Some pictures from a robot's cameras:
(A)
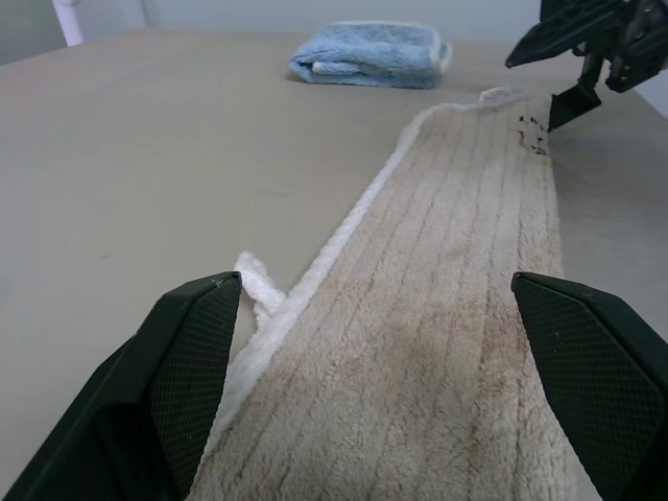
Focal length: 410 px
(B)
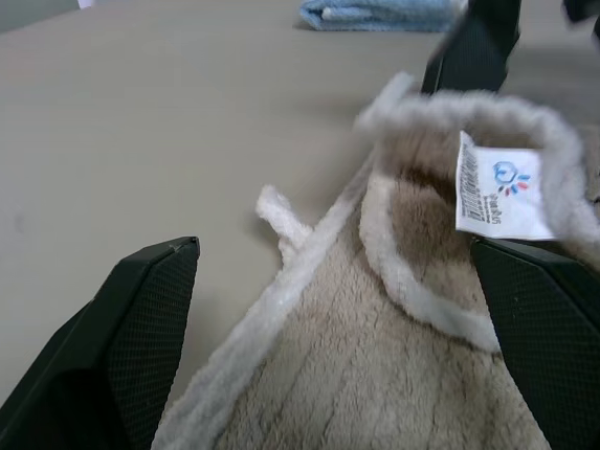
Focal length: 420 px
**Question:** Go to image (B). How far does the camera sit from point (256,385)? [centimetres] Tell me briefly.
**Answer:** Looks like 11.9cm.

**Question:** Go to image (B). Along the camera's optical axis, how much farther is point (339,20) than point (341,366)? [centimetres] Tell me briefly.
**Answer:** Roughly 32.1cm farther from the camera.

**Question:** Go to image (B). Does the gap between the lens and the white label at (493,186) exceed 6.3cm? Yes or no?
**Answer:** Yes.

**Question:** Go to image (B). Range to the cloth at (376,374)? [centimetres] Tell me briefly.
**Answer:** 12.0cm or so.

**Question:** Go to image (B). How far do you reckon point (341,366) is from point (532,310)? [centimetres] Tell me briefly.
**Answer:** approx 6.0cm

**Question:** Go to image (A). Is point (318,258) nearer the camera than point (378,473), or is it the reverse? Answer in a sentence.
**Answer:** It looks like point (378,473) is nearer.

